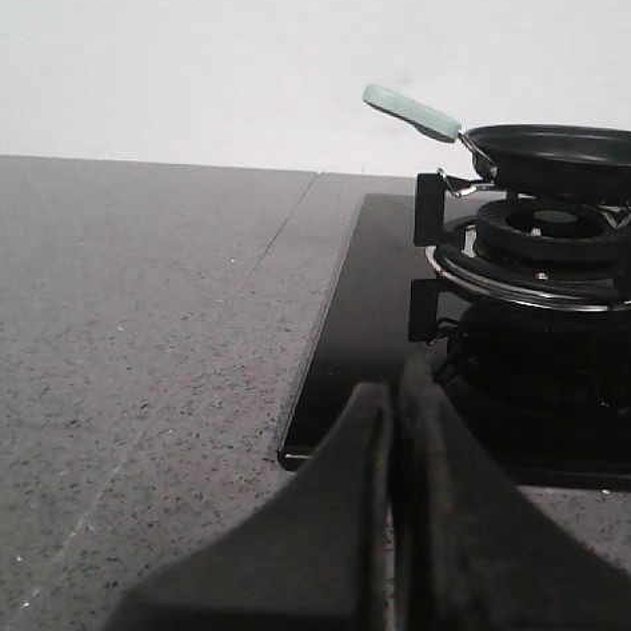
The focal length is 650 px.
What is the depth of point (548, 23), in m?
0.672
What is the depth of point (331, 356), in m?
0.340
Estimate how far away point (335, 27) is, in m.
0.680
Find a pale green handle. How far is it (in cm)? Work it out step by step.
Position in the image: (411, 111)
Edge pixels: (364, 89), (458, 136)
Span in the image = √((458 - 364)² + (136 - 89)²) = 105 px
Actual span ≈ 6.4 cm
Distance from the camera = focal length · actual span / span in the image = 650 · 6.4 / 105 = 39.6 cm
